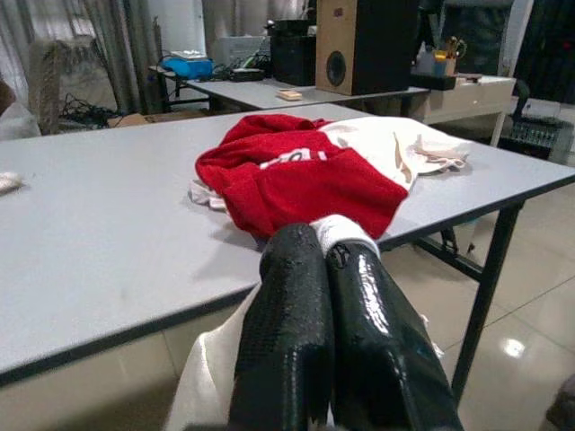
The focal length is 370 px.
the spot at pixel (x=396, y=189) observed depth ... 14.9 inches
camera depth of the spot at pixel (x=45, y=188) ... 21.0 inches
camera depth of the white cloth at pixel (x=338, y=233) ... 3.5 inches
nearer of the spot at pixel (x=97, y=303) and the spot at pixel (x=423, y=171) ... The spot at pixel (x=97, y=303)
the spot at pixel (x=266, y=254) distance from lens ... 3.3 inches
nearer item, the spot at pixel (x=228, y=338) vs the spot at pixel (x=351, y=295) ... The spot at pixel (x=351, y=295)
